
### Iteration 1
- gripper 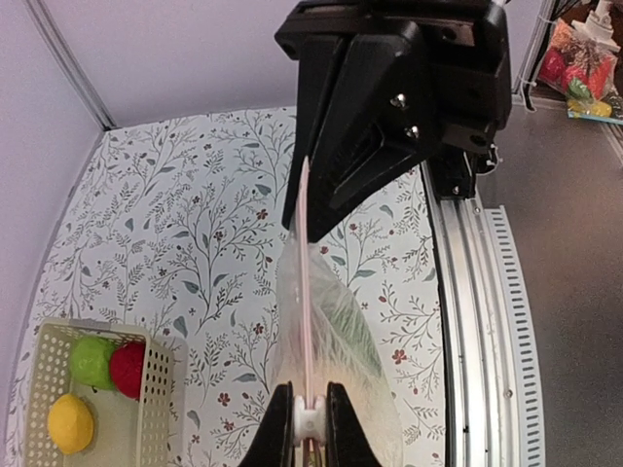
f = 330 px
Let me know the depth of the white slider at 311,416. 7.9 centimeters

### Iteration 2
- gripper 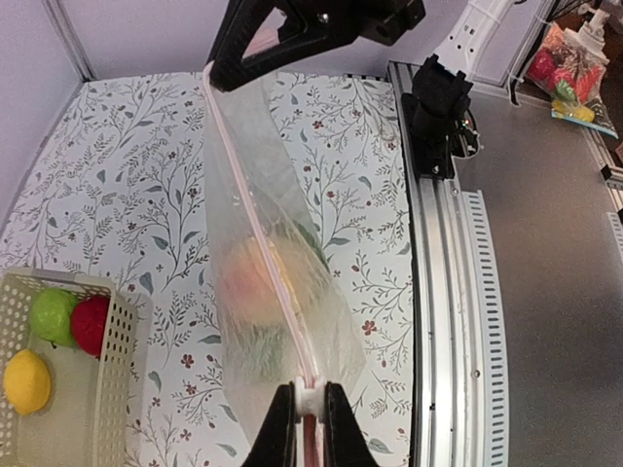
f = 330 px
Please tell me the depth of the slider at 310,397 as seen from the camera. 8.9 centimeters
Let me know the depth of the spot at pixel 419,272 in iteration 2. 42.7 centimeters
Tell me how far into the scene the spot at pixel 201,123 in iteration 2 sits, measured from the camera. 54.4 centimeters

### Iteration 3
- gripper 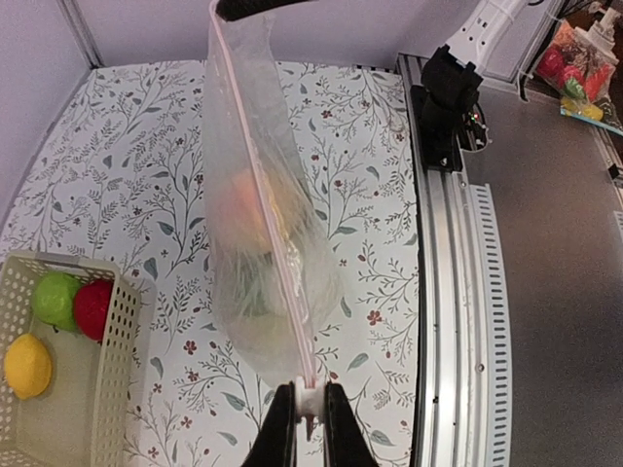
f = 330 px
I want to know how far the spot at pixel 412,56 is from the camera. 62.7 centimeters
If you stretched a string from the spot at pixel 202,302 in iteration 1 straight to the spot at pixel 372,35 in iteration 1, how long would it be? 42.3 centimeters
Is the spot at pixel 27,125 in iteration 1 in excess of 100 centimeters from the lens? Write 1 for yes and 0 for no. 0
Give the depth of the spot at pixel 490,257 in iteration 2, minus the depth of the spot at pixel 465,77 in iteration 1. 33.3 centimeters
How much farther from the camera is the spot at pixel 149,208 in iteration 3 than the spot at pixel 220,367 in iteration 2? 8.6 centimeters
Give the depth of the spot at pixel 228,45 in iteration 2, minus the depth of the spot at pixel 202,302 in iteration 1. -31.0 centimeters
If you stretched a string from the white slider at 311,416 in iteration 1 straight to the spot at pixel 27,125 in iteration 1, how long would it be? 74.6 centimeters
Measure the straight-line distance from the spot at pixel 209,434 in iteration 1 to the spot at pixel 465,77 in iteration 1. 44.0 centimeters
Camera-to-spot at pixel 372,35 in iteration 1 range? 10.1 centimeters
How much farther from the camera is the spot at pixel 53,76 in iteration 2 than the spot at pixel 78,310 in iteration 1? 8.2 centimeters
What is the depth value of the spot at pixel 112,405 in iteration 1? 37.1 centimeters
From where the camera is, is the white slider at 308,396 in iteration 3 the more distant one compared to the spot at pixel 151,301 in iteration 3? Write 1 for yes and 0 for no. 0
